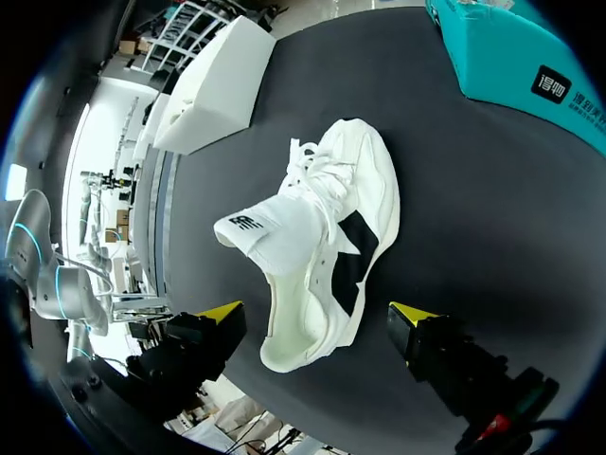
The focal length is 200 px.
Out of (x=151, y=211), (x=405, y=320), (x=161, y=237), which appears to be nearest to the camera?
(x=405, y=320)

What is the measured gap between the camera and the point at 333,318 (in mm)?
177

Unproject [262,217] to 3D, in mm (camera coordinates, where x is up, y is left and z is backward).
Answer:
(11, 37, -132)

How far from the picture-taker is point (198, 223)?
1.561 feet

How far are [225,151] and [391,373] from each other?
21.33 inches

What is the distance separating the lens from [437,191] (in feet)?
0.635

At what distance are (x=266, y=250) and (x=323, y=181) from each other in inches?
3.38

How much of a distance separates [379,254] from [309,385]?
0.898 ft

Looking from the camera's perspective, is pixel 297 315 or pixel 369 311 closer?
pixel 297 315

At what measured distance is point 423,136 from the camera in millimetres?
198

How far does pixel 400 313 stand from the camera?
0.301 feet

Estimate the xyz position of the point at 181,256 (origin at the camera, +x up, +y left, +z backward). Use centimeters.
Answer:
(-7.8, 46.2, -56.0)

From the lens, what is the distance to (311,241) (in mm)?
147

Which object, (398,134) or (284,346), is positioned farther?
(398,134)

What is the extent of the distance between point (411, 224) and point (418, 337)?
16.6cm

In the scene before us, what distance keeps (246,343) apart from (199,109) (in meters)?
0.484

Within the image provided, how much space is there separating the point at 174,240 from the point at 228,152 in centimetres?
43.5

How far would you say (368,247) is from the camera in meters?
0.197

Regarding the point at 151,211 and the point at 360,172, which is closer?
the point at 360,172

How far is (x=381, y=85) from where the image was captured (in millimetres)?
221

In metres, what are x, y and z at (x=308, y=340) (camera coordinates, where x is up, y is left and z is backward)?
(-0.114, 0.010, -0.189)

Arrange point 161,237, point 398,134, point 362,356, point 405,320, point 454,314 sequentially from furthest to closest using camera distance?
point 161,237 → point 362,356 → point 398,134 → point 454,314 → point 405,320

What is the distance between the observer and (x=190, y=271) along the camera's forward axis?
516 millimetres
